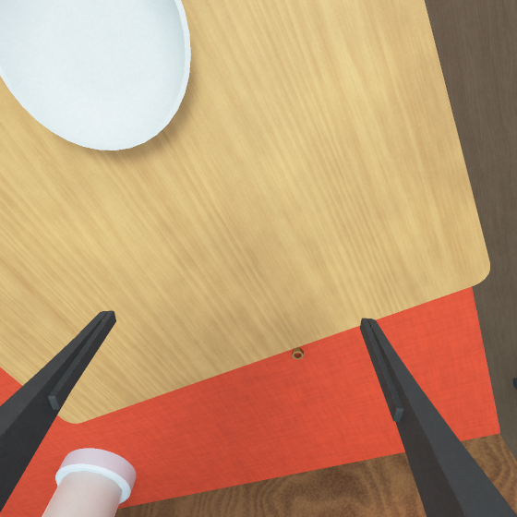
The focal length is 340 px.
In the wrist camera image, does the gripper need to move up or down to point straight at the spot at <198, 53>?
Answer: up
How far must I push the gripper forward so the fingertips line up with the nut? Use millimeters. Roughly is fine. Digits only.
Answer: 140
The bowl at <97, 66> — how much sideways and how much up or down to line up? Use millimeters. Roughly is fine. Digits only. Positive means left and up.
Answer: (92, 83)
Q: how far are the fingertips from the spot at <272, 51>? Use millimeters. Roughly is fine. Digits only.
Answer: 161
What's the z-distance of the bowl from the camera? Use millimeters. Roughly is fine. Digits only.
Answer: 202
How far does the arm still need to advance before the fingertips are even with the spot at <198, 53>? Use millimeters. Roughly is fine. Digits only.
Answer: 133
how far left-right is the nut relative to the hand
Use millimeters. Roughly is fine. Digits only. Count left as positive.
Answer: -39
